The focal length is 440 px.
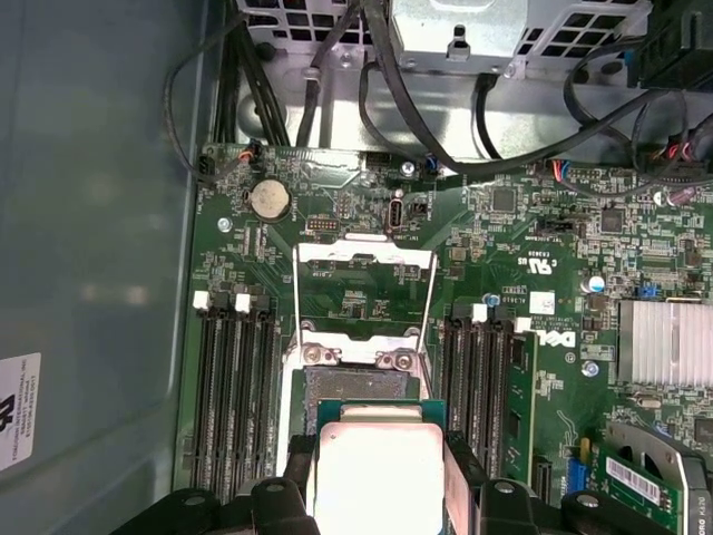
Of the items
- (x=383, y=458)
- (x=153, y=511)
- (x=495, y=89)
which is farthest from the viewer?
(x=495, y=89)

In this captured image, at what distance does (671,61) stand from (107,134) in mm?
214

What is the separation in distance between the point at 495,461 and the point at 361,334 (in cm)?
9.3

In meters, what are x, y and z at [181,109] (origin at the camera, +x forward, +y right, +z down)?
(0.213, -0.084, -0.079)

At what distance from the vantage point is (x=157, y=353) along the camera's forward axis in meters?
0.206

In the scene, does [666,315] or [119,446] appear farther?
[666,315]

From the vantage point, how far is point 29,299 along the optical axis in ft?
0.399

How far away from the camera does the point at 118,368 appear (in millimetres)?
172

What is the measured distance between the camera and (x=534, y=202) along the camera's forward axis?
23.4 centimetres

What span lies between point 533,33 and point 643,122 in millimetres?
74

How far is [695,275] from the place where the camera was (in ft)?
0.750

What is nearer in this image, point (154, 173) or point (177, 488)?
point (154, 173)

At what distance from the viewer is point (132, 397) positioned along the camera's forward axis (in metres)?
0.185

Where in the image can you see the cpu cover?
(362, 254)

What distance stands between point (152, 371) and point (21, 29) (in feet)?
0.461

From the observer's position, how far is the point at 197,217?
234 millimetres

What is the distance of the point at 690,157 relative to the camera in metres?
0.229

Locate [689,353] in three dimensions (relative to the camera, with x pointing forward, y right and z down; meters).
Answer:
(0.220, 0.168, 0.041)
